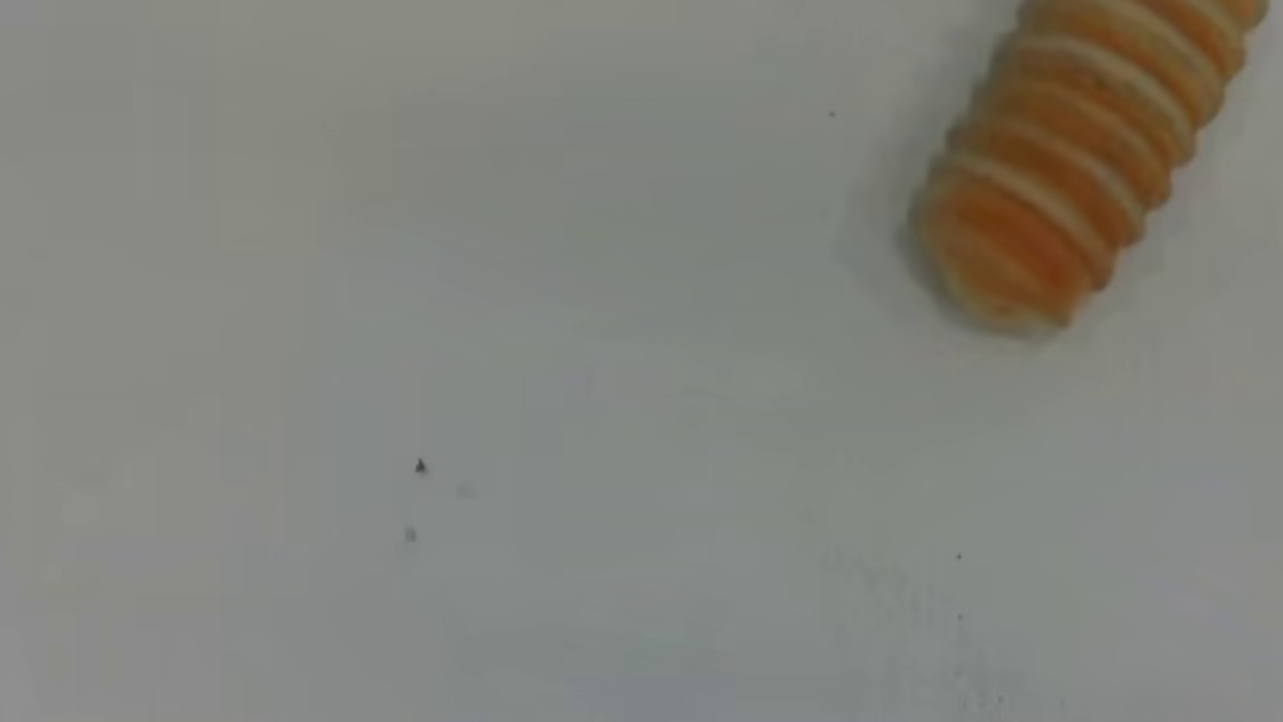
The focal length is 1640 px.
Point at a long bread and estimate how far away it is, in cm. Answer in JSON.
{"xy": [1091, 103], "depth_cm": 47.0}
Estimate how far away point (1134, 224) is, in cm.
47.4
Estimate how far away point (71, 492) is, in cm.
45.9
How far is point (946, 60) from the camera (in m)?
0.515
